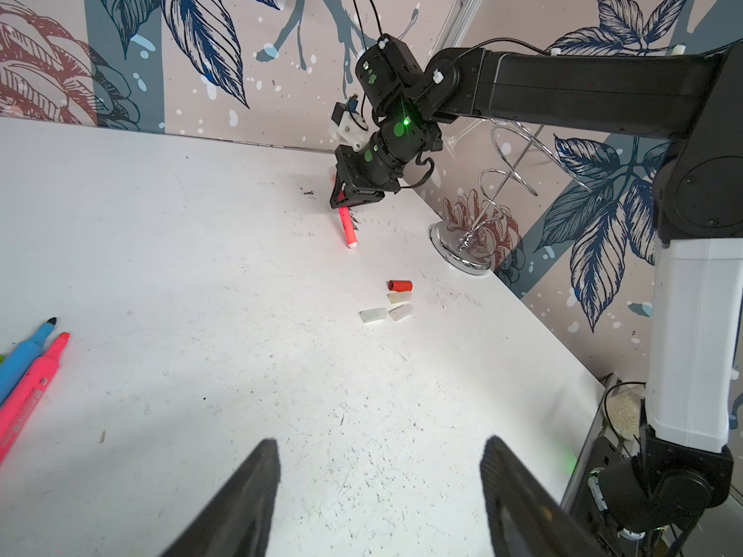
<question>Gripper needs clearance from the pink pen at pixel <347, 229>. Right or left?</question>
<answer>right</answer>
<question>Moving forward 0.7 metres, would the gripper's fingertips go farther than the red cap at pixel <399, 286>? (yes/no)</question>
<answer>yes</answer>
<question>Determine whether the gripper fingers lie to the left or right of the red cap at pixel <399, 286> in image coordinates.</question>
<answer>left</answer>
